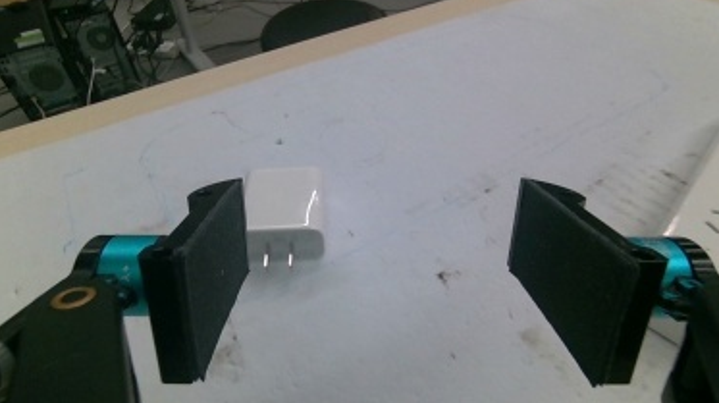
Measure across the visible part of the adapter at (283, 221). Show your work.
True size ≈ 5.8 cm
Opposite edges: (281, 167), (286, 262)
Size in pixels = √((286 - 281)² + (262 - 167)²) = 95 px
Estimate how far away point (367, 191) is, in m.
0.270
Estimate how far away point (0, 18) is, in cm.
127.3
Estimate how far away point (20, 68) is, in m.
1.146
